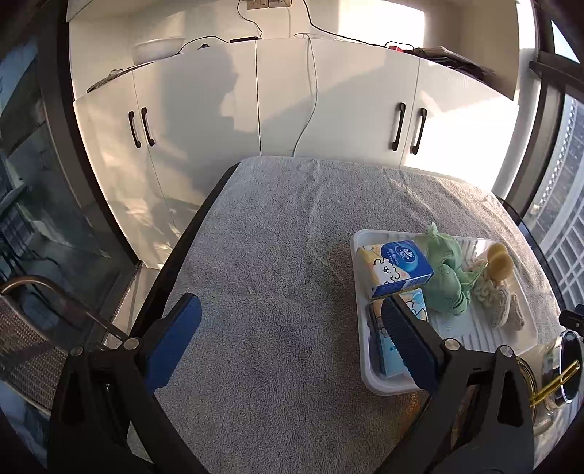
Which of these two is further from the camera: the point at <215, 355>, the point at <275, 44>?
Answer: The point at <275, 44>.
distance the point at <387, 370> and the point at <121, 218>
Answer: ~112.4 centimeters.
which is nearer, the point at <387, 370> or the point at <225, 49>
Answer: The point at <387, 370>.
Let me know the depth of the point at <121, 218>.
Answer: ~84.0 centimeters.
